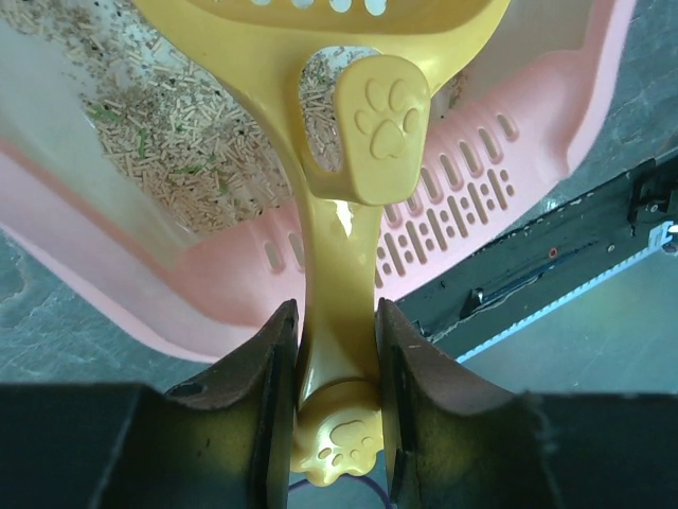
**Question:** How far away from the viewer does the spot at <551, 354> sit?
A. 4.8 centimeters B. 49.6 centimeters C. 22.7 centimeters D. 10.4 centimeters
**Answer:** B. 49.6 centimeters

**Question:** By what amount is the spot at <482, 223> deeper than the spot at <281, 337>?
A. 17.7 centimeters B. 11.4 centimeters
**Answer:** B. 11.4 centimeters

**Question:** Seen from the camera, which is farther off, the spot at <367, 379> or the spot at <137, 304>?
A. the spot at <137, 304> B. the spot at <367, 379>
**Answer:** A. the spot at <137, 304>

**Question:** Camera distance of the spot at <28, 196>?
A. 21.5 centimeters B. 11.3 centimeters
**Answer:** B. 11.3 centimeters

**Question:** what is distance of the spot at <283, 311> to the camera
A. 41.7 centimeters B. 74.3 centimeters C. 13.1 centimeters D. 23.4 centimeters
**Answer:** C. 13.1 centimeters

